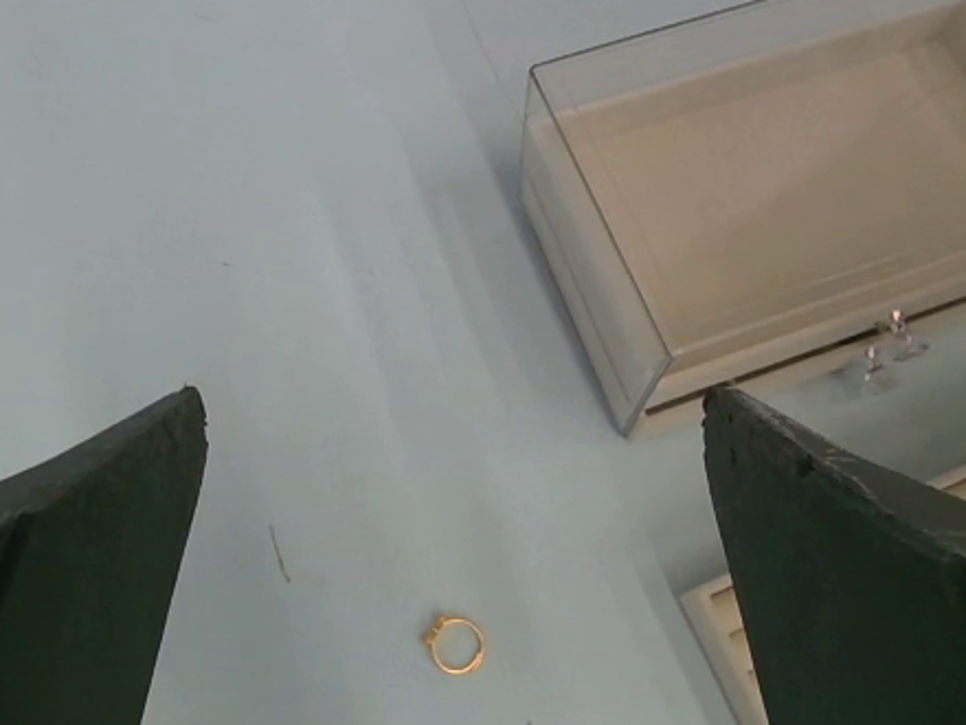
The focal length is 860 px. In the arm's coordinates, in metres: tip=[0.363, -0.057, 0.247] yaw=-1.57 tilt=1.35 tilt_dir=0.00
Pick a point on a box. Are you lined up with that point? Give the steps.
Box: pixel (914, 137)
Where the gripper would land if lowered vertically: (470, 602)
Offset right in the image ~ 0.215 m
Offset up in the image ~ 0.203 m
Image right, in the arm's axes = (cos(yaw), sin(yaw)) = (cos(-1.57), sin(-1.57)) = (0.001, -1.000)
Image up, in the arm's axes = (-sin(yaw), cos(yaw)) = (1.000, 0.001)
Move = offset right * image right + offset up * image up = 0.215 * (0.001, -1.000) + 0.203 * (1.000, 0.001) = (0.203, -0.215) m
Goal = tip + move = (0.363, -0.057) + (0.203, -0.215) = (0.566, -0.272) m
Distance to move = sqrt(0.203**2 + (-0.215)**2) = 0.296 m
Lined up (within 0.02 m)? 0.296 >= 0.02, so no
